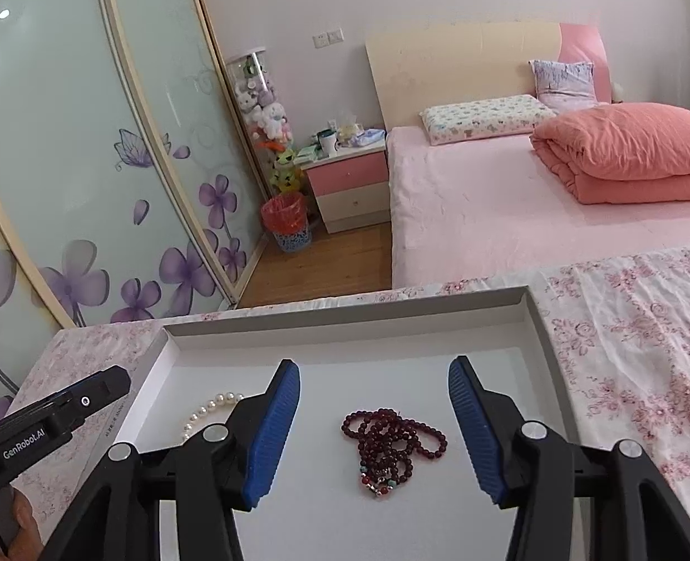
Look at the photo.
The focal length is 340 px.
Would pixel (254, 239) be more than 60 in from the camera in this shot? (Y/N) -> Y
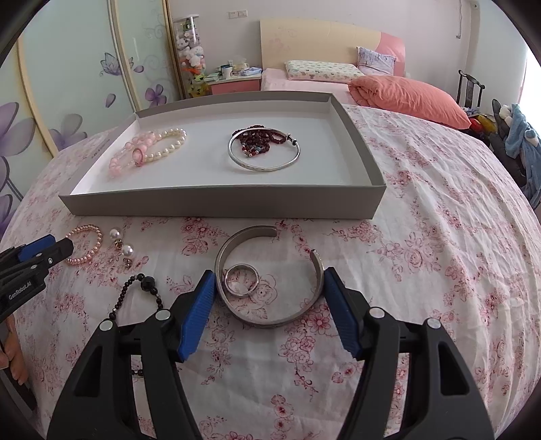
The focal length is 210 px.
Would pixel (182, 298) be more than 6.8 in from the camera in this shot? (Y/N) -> N
